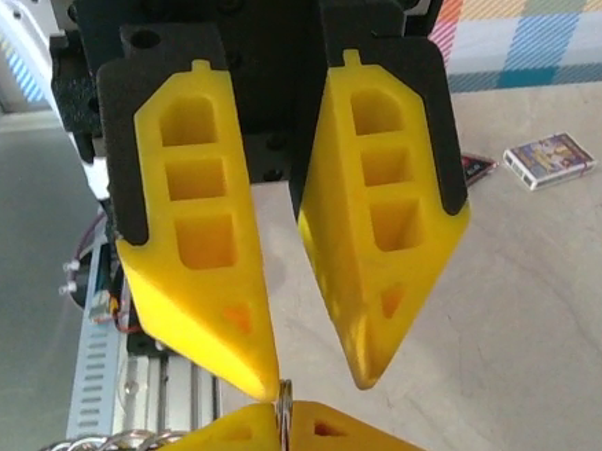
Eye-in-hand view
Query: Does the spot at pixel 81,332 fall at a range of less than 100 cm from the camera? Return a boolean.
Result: True
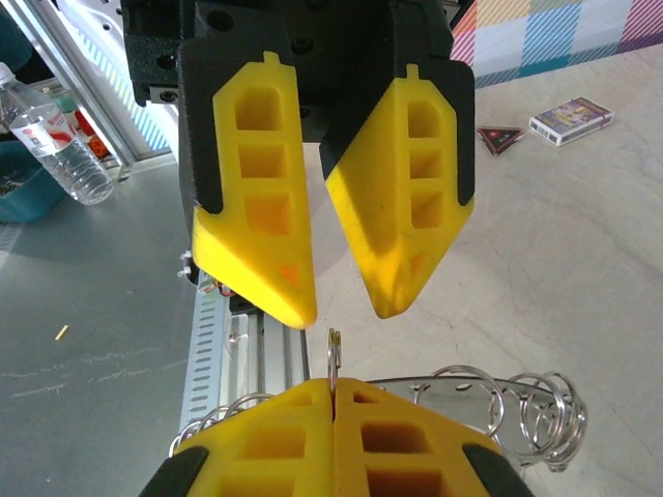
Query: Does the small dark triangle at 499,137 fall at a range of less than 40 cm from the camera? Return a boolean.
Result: False
